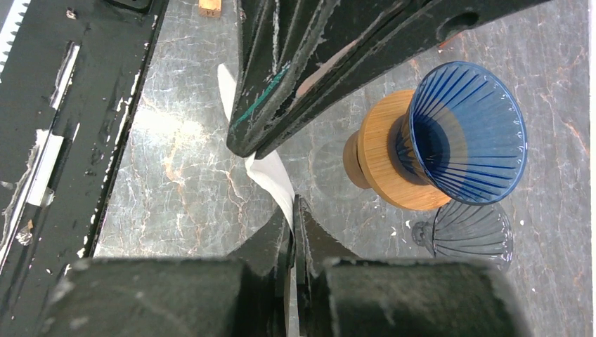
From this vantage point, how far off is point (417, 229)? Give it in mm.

401 mm

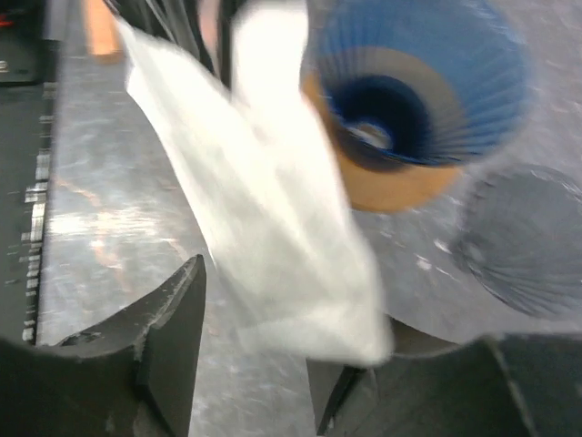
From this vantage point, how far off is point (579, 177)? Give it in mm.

402 mm

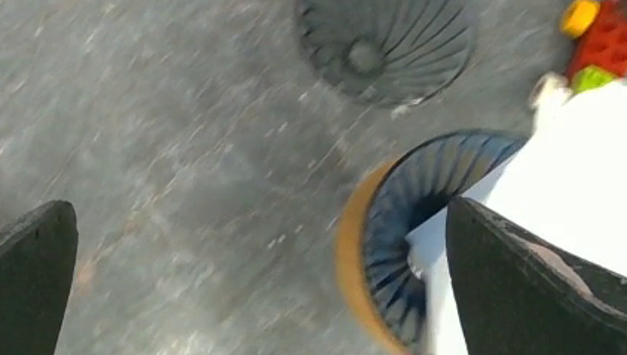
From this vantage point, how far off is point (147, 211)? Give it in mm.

436 mm

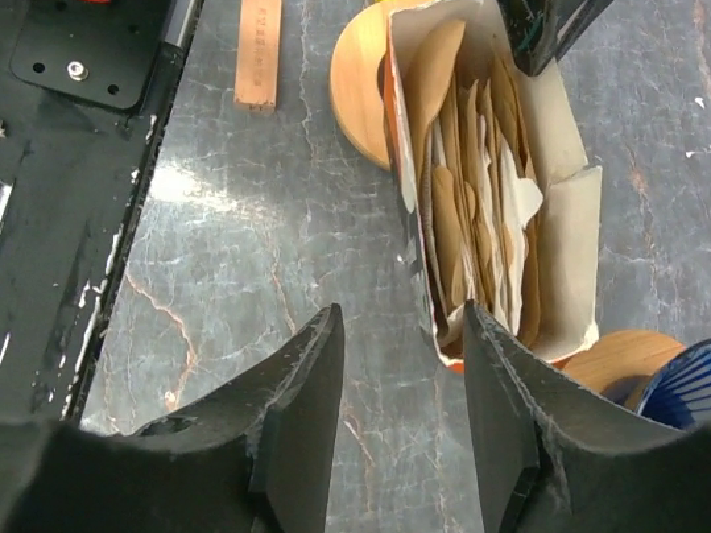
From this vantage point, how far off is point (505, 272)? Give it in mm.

213 mm

